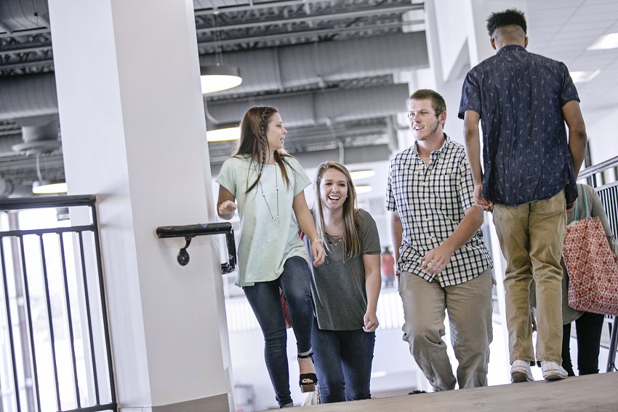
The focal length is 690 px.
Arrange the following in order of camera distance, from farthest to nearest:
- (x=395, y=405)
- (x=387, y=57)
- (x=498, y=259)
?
(x=387, y=57)
(x=498, y=259)
(x=395, y=405)

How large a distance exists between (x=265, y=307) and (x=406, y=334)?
0.69 m

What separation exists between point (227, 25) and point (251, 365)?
30.5 ft

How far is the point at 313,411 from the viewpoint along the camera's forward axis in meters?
2.81

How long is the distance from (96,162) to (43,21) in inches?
203

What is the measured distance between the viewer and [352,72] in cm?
1042

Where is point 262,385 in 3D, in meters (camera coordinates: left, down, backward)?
(1.14, 4.36, -16.81)

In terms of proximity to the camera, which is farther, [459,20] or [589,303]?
[459,20]

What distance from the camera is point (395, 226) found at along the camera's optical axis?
11.8 feet

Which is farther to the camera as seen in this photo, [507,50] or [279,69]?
[279,69]

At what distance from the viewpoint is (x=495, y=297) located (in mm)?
10984

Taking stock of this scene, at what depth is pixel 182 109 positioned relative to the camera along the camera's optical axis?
329 cm

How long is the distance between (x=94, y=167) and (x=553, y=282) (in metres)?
2.13

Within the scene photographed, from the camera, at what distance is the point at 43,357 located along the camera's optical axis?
1361cm

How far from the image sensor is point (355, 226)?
145 inches

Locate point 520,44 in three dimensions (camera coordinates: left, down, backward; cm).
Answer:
(-97, -74, -314)

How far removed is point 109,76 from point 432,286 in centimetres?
180

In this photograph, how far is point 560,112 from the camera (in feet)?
10.0

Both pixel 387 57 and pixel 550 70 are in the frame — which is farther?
pixel 387 57

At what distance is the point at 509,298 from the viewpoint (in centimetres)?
308

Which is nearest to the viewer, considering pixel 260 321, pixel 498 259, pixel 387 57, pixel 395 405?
pixel 395 405

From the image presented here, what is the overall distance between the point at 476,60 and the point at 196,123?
3587mm

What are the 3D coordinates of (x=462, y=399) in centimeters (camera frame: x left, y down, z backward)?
(-62, 79, -280)
